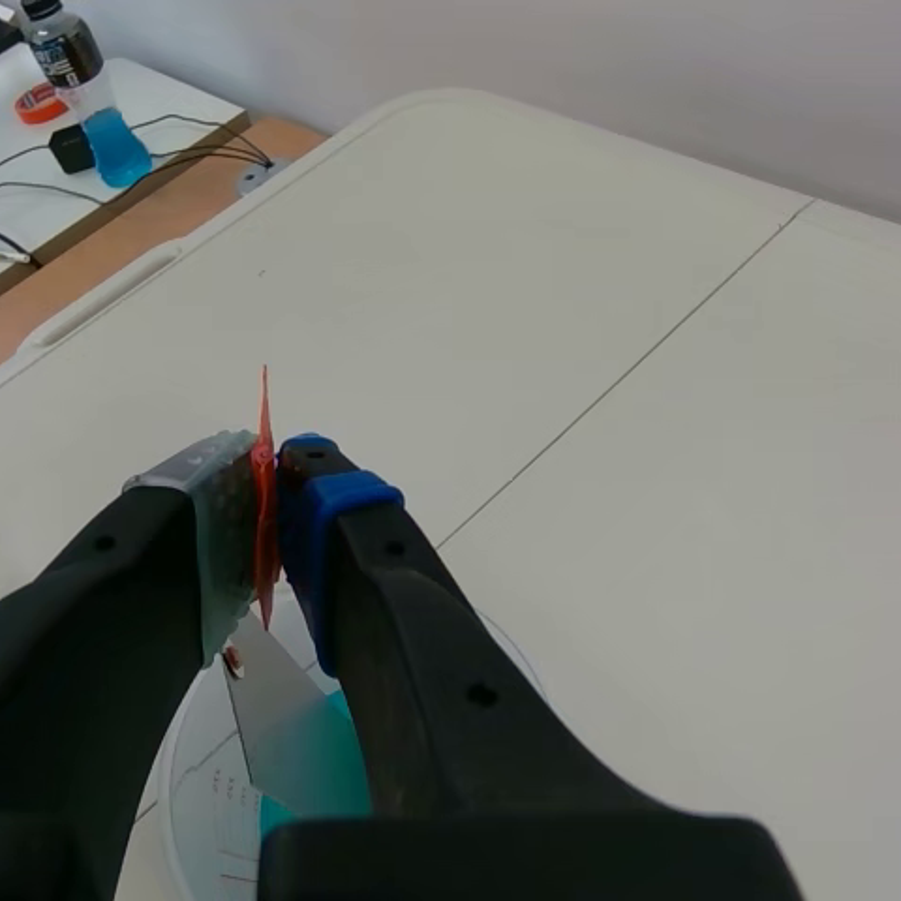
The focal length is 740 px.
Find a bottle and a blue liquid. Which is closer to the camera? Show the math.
Bottle: pixel (62, 45), depth ≈ 79.6 cm
Blue liquid: pixel (121, 158), depth ≈ 92.2 cm
Compare the depths: 79.6 < 92.2
Closer to the camera: bottle
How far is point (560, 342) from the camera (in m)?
0.338
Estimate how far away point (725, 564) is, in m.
0.260
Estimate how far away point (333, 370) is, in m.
0.363
